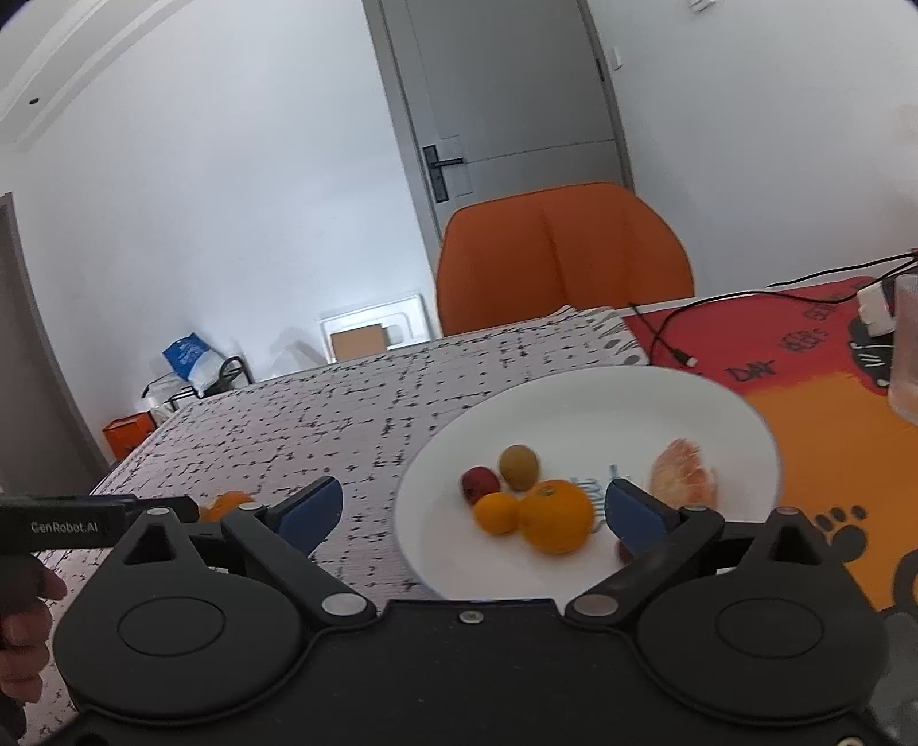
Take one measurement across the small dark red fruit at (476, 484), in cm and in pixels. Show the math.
Physical span ≈ 2.2 cm
Endpoints: (462, 492), (495, 474)
Span in pixels = sqrt((495 - 462)^2 + (492 - 474)^2) = 38 px
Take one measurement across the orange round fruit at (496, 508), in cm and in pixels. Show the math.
Physical span ≈ 2.3 cm
Endpoints: (496, 492), (496, 535)
Span in pixels = 535 - 492 = 43 px
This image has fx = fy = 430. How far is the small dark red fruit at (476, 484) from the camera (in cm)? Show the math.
Distance = focal length * physical span / span in pixels = 430 * 2.2 / 38 = 24.9 cm
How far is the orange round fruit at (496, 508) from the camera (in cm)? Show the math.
Distance = focal length * physical span / span in pixels = 430 * 2.3 / 43 = 23.0 cm
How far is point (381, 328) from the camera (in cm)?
177.0
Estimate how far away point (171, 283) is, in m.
1.71
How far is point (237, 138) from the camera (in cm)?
144.8
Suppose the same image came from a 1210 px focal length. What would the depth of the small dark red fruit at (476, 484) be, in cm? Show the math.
Distance = focal length * physical span / span in pixels = 1210 * 2.2 / 38 = 70.1 cm
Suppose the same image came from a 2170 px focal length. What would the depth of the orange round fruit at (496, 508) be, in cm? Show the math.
Distance = focal length * physical span / span in pixels = 2170 * 2.3 / 43 = 116.1 cm
